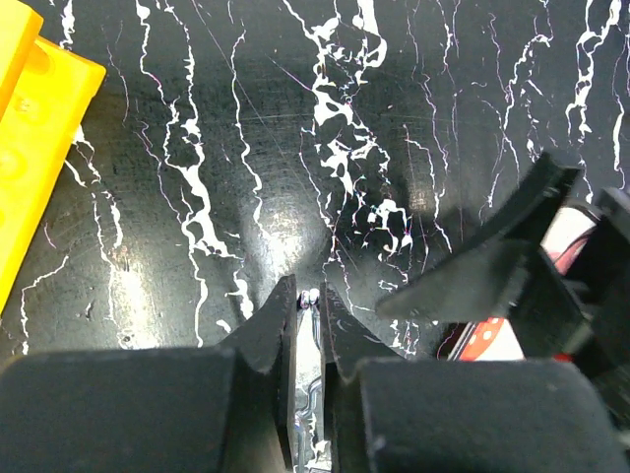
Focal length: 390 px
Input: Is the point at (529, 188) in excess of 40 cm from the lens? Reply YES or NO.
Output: NO.
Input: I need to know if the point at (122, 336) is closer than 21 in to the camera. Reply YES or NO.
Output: YES.
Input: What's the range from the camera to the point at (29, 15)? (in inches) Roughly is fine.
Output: 5
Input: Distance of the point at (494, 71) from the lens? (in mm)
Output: 291
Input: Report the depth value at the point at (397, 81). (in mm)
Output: 271
